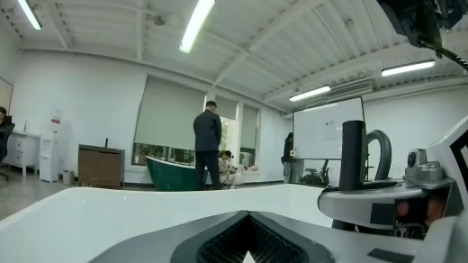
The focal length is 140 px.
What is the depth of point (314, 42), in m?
1.93
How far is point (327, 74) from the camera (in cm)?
251.6
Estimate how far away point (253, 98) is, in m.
3.94
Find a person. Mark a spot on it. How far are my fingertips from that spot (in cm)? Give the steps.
Where the fingertips would meet: at (255, 208), depth ~ 11.0 cm
Person: at (208, 146), depth ~ 203.5 cm
Ahead = object depth - fingertip depth = 203.5 - 11.0 = 192.5 cm
Right of the fingertips ~ -59.1 cm
Down from the fingertips ~ -4.5 cm
Total distance = sqrt(ahead**2 + right**2 + down**2) = sqrt(192.5**2 + (-59.1)**2 + (-4.5)**2) = 201.4 cm
